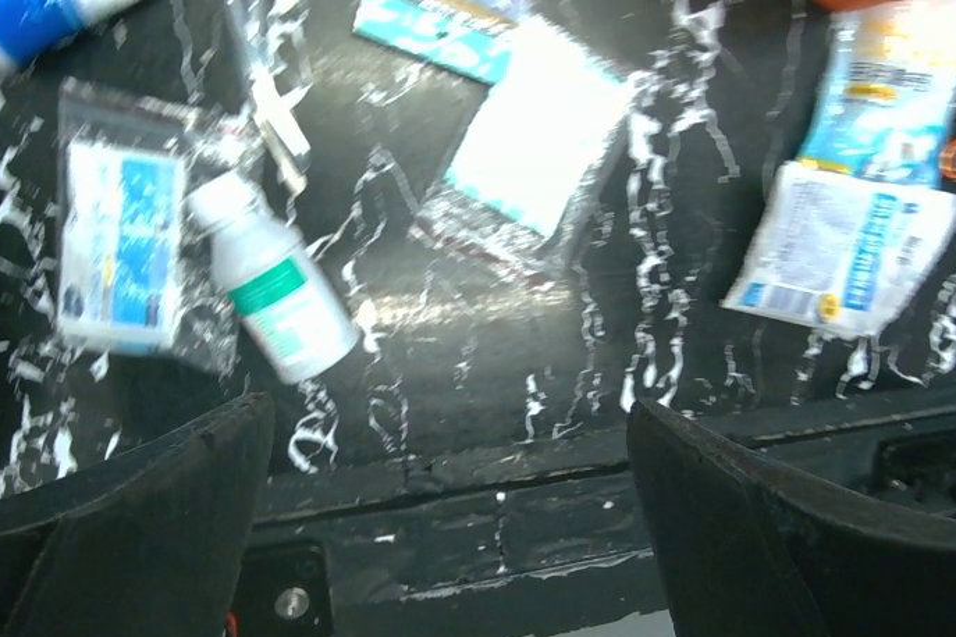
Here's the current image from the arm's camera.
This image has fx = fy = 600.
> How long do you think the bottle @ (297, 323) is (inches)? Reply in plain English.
The object referred to as the bottle @ (297, 323) is roughly 3.9 in long.
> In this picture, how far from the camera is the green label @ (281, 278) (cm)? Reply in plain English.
Along the camera's viewing axis, the green label @ (281, 278) is 27.3 cm out.
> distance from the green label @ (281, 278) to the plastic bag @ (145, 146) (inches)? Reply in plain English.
The green label @ (281, 278) and the plastic bag @ (145, 146) are 3.7 in apart.
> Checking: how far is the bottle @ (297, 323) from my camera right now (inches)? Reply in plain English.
The z-distance from the camera to the bottle @ (297, 323) is 11.0 in.
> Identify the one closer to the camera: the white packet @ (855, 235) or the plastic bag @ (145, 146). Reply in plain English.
Between the white packet @ (855, 235) and the plastic bag @ (145, 146), the one more in the foreground is the plastic bag.
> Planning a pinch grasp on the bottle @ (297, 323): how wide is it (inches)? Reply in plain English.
To grasp the bottle @ (297, 323), the gripper must open about 1.6 in.
